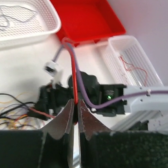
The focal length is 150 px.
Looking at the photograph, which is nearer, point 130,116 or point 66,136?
point 66,136

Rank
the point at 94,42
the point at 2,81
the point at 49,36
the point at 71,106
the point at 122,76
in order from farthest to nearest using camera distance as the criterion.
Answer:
the point at 94,42 → the point at 122,76 → the point at 49,36 → the point at 2,81 → the point at 71,106

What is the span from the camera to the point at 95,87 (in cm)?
36.2

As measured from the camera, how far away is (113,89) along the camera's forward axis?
41.0cm

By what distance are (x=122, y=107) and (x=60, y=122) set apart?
1.062 feet

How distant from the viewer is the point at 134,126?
0.720 metres

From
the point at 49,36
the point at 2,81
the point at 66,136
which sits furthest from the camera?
the point at 49,36

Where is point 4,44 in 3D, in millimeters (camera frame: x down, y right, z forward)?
(-136, -272, 511)

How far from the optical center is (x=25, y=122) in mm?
489

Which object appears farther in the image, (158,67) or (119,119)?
(158,67)

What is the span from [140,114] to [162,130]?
0.265m

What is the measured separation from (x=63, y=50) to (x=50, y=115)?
356mm

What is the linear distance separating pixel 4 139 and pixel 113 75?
2.571 feet

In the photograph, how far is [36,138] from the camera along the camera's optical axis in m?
0.033

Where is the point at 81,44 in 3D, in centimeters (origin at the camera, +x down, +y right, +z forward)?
(-18.9, -1.3, 73.1)

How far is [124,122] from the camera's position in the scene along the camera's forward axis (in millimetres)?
716

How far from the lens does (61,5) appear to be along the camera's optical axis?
80.7 cm

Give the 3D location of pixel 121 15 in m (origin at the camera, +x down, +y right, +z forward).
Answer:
(-0.413, 0.222, 0.930)

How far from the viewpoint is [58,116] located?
9.8 cm

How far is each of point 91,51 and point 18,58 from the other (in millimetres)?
374

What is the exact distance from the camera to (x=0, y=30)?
0.563 meters

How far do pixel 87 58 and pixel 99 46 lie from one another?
0.428 feet

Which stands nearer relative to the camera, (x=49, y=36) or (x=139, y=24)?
(x=49, y=36)
